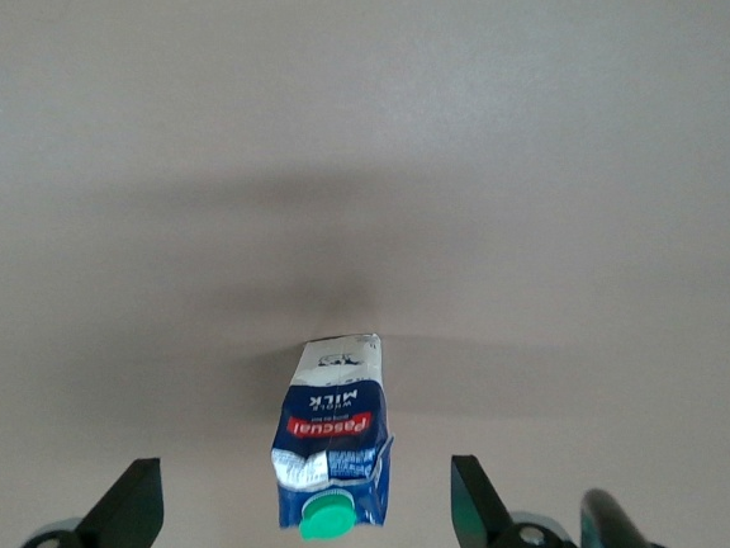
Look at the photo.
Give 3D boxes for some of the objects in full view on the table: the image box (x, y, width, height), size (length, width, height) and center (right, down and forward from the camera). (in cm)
- blue milk carton: [271, 335, 122, 205], [7.3, 5.7, 20.7], [-1.8, 10.6, 38.4] cm

